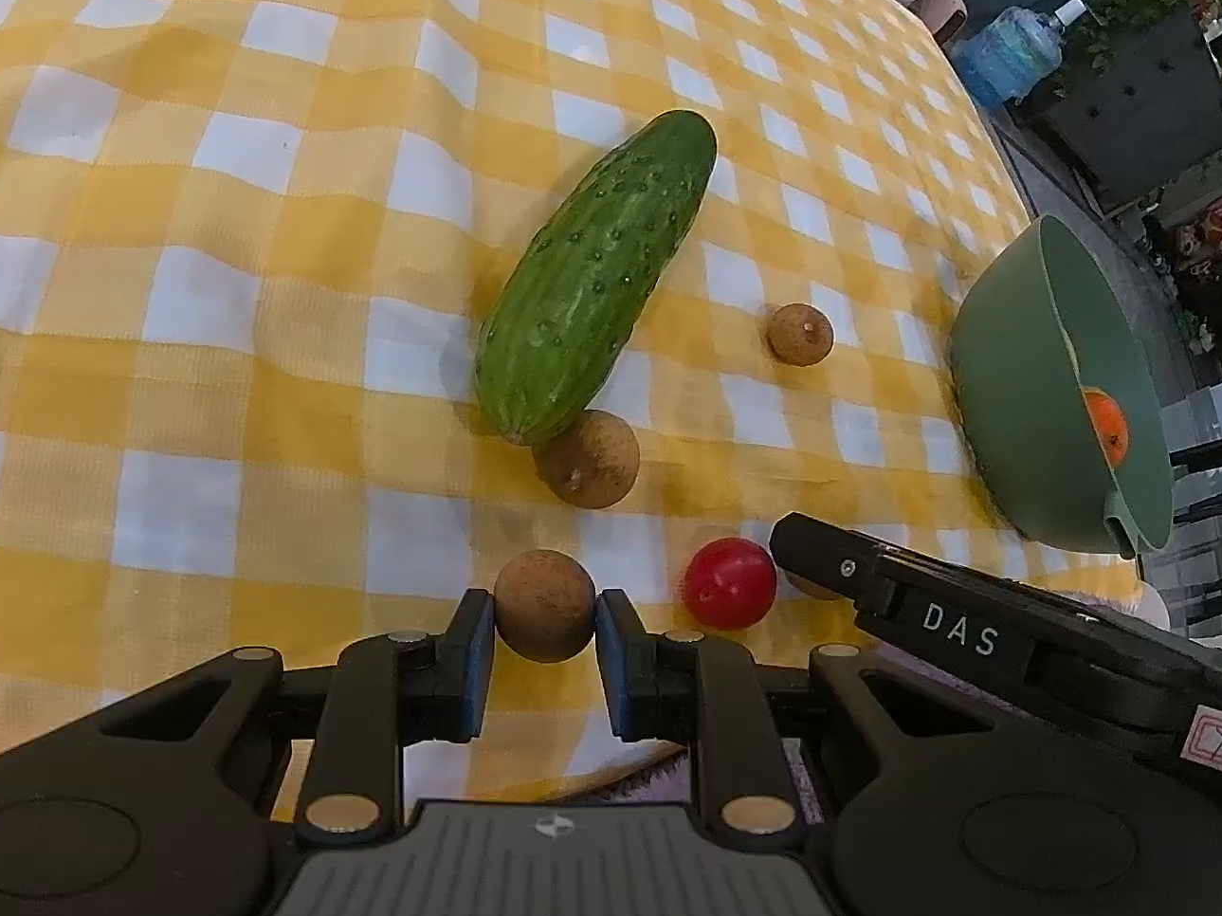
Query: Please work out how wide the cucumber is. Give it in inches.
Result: 1.5 inches
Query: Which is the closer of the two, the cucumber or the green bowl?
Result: the cucumber
